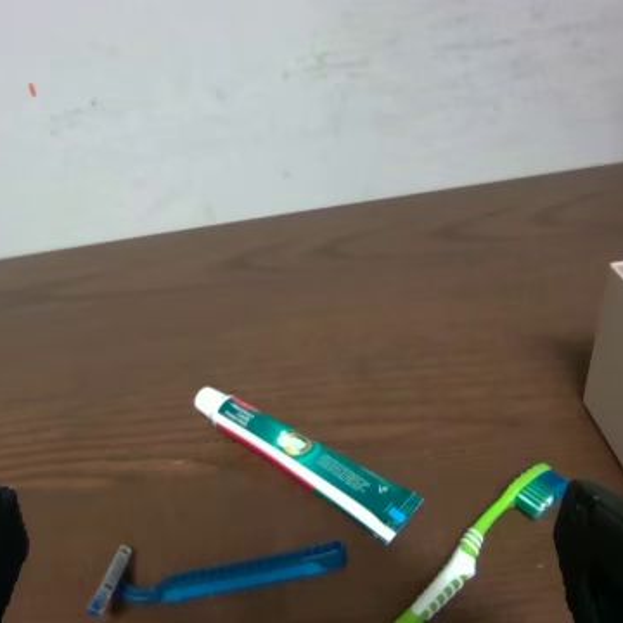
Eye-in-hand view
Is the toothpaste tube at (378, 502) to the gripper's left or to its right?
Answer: That's right.
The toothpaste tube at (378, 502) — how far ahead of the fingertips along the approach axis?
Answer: I'd say 13.6 cm.
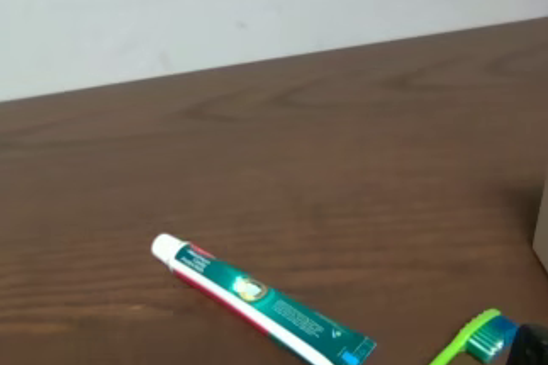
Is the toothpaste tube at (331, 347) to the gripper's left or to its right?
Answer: That's right.
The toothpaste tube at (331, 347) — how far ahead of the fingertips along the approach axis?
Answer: I'd say 13.6 cm.
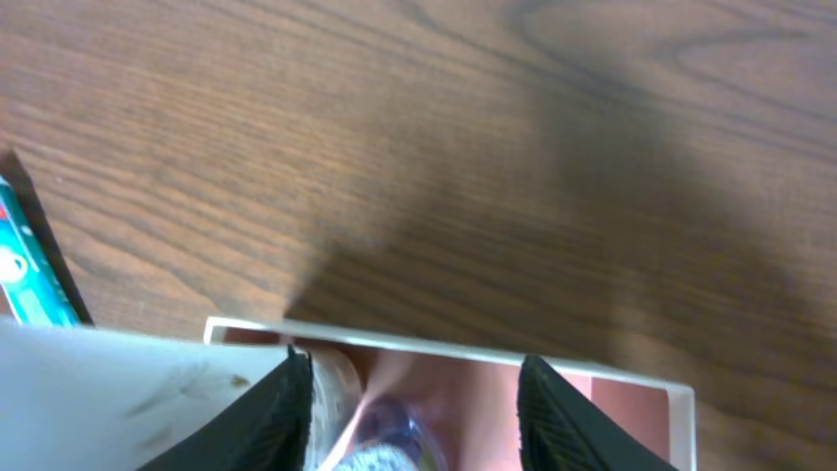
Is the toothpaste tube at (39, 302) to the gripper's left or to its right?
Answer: That's left.
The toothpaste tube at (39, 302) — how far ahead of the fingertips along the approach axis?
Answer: I'd say 13.1 cm.
